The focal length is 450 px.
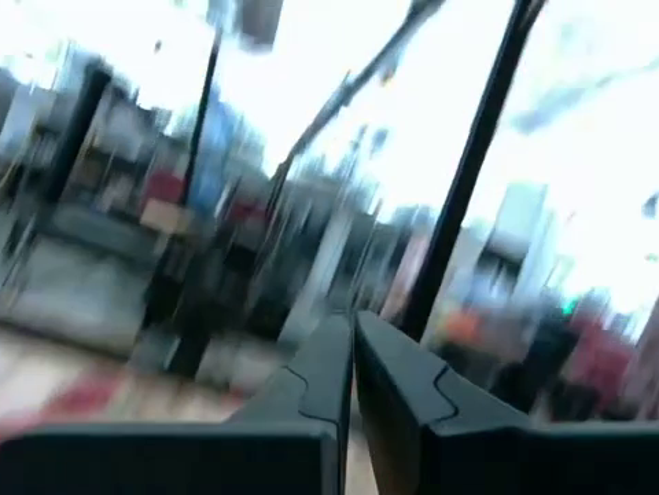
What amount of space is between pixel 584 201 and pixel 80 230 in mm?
3103

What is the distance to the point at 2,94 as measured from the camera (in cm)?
351.4

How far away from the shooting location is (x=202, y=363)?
0.741 metres

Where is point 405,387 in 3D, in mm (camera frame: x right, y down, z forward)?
(12, 21, 69)

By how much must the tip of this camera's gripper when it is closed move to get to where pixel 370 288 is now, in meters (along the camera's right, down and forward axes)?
(0.307, 0.298, 3.398)

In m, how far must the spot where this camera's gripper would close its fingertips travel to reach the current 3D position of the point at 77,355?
0.718

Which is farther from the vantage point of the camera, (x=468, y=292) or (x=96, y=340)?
(x=468, y=292)

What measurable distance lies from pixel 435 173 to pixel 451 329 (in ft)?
4.934

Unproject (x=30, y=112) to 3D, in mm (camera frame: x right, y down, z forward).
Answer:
(-2452, -1110, 3535)

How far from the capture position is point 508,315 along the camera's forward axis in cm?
250.8

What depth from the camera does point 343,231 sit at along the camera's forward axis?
350.2 cm

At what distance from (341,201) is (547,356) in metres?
1.805

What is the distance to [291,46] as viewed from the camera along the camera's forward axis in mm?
3357

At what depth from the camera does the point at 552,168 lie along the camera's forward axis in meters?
3.181

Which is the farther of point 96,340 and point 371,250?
point 371,250

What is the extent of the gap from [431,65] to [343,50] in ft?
2.189

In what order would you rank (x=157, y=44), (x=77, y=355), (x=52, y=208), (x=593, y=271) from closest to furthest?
(x=77, y=355)
(x=52, y=208)
(x=593, y=271)
(x=157, y=44)

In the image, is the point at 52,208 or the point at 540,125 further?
the point at 540,125

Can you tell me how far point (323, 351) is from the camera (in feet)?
0.264

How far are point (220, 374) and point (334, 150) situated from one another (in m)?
2.839

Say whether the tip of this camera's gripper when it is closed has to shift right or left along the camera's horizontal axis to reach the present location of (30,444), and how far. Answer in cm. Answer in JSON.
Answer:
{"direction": "left", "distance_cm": 3.0}

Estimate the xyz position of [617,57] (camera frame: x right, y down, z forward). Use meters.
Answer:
(1.819, -1.205, 2.873)

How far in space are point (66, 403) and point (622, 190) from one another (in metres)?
3.361

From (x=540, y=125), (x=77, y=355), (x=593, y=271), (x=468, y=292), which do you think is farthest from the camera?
(x=540, y=125)

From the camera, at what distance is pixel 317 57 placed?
3364 mm

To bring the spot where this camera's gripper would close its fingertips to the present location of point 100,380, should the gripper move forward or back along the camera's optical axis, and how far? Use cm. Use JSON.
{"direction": "forward", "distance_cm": 53.4}

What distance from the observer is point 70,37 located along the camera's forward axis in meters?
3.487
